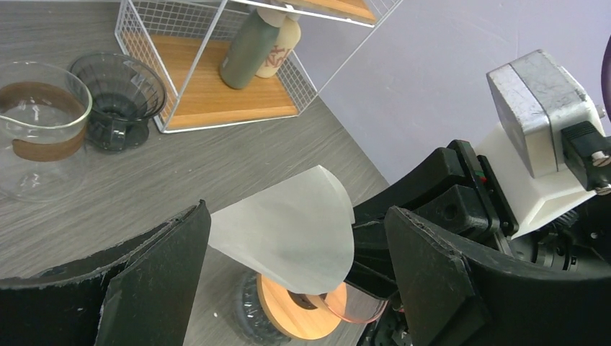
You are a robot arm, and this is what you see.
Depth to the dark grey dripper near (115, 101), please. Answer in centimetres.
That's 41.9 cm.
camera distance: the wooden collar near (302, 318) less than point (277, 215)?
No
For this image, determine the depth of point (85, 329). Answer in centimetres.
The depth is 6.3 cm.
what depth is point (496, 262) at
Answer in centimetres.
7.7 cm from the camera.
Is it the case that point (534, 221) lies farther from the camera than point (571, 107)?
Yes
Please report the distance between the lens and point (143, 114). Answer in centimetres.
39.9 cm, roughly.
